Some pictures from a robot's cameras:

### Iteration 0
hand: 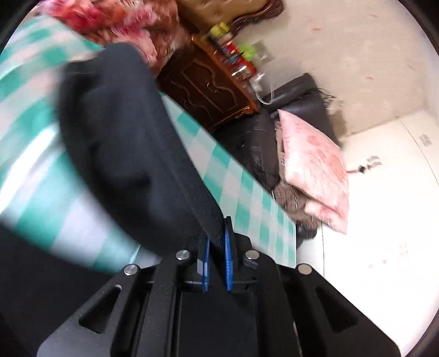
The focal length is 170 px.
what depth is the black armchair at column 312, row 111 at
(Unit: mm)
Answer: 953 mm.
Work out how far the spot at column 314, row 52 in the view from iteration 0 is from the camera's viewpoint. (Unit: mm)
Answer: 854 mm.

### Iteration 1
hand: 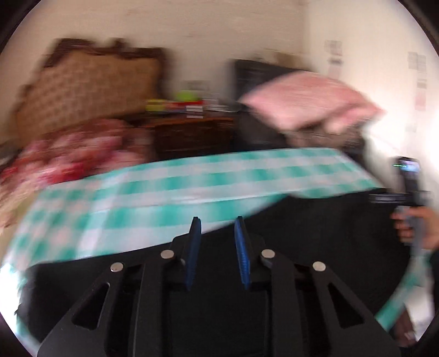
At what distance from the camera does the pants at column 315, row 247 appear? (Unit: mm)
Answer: 235 mm.
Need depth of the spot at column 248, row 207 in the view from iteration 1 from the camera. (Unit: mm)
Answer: 347 mm.
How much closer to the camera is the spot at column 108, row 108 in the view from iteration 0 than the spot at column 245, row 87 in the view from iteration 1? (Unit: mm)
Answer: 953 mm.
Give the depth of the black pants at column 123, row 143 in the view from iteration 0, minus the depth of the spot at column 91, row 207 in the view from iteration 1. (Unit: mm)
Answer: -166 mm.
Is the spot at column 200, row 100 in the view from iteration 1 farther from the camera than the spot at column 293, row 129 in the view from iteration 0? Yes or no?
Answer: Yes.
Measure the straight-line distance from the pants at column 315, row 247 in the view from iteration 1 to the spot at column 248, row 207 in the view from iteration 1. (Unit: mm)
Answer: 160 mm.
